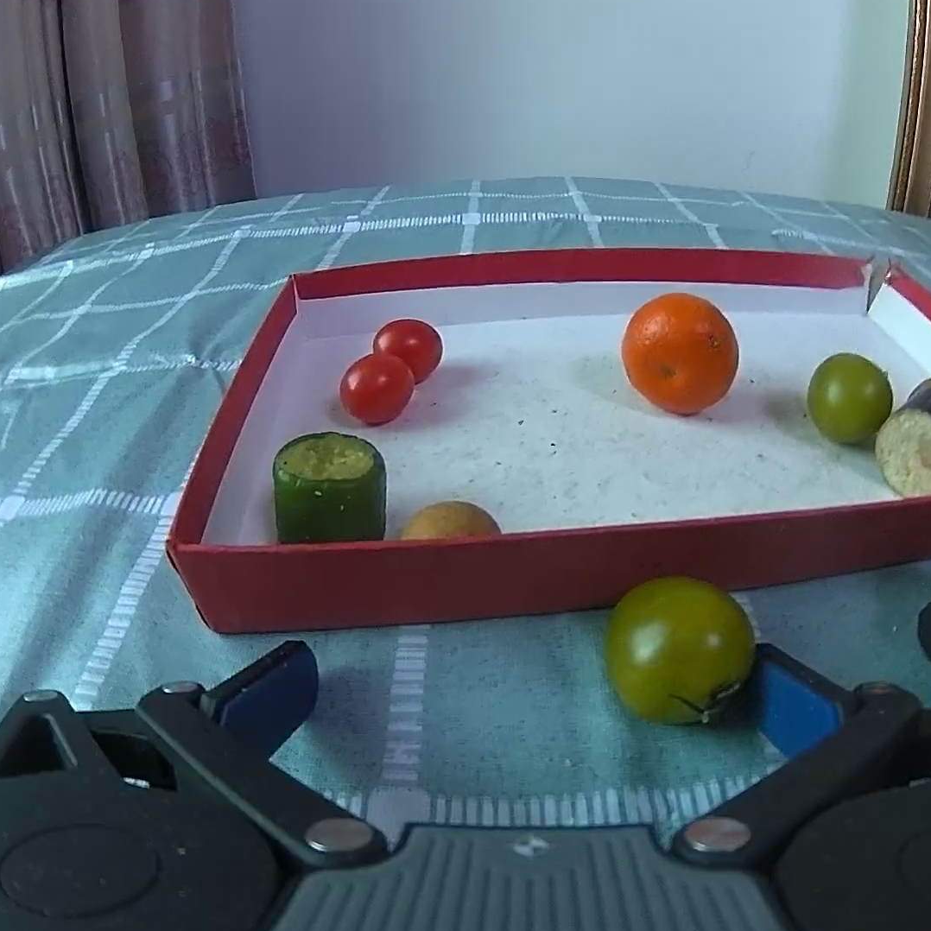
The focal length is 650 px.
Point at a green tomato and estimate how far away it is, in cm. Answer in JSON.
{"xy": [679, 642], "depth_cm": 12.7}
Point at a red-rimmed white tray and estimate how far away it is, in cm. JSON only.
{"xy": [602, 490], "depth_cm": 20.5}
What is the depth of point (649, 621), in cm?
13.2
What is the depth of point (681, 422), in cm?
23.7
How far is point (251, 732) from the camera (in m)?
0.10
